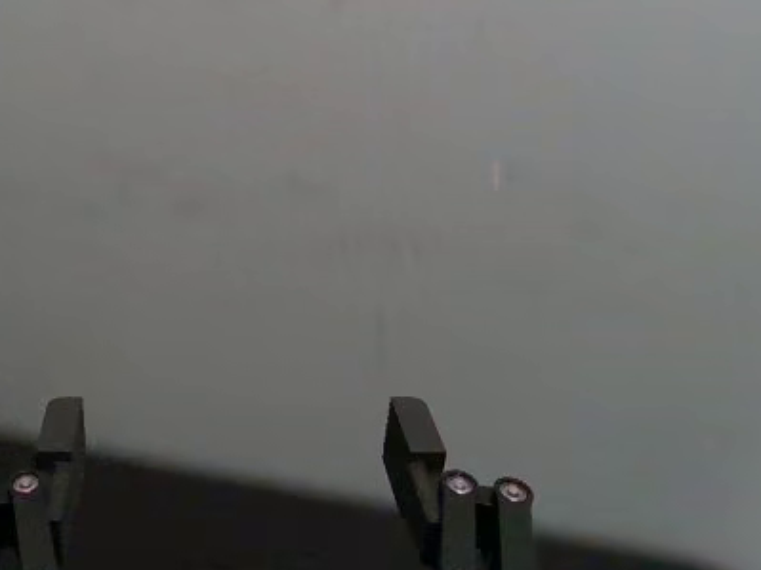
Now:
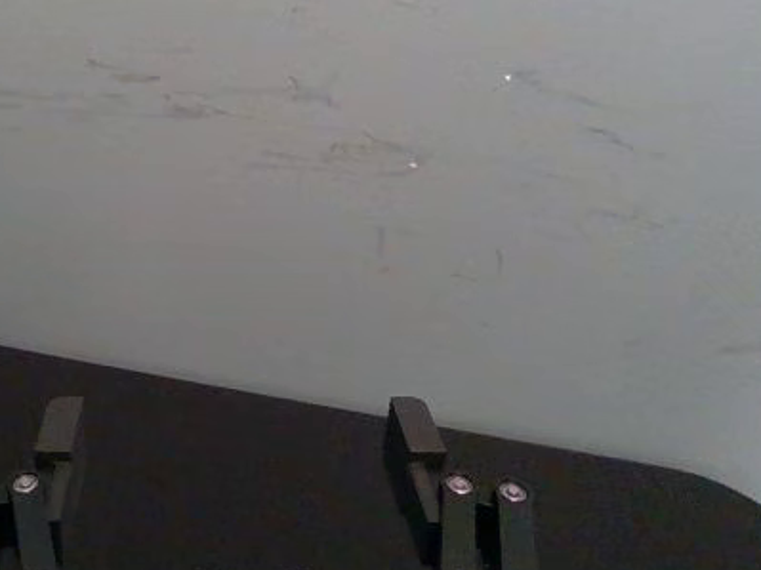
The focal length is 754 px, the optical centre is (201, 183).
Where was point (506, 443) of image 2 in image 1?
hidden
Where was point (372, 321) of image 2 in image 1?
[375, 406]
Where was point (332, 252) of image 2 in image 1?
[333, 339]
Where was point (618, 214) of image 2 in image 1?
[613, 299]
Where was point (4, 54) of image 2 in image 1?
[10, 149]
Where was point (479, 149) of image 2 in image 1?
[474, 238]
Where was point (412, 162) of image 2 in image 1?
[410, 251]
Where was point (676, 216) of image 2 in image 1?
[670, 301]
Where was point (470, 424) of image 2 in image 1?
hidden
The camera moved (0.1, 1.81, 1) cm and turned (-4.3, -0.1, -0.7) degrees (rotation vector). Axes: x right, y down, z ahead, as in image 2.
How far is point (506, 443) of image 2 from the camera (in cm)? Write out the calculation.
Same point in image 1: hidden, so can't triangulate
Depth by eye ≈ 41.6 cm
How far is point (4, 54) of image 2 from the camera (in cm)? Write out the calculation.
Same point in image 1: (10, 149)
Lens distortion: small
Without the rotation = (10, 149) rotated by (4.3, 0.1, 0.7) degrees = (11, 90)
Parallax in y = 90 - 54 = 36 px
Pixels from centre = 90 - 183 = -93 px
Depth = (focal length × move down - pixels from centre × move ahead) / parallax = (754 × 1.81 - (-93) × 1) / 36 = (1364.74 - (-93)) / 36 = 1457.74 / 36 = 40.5 cm
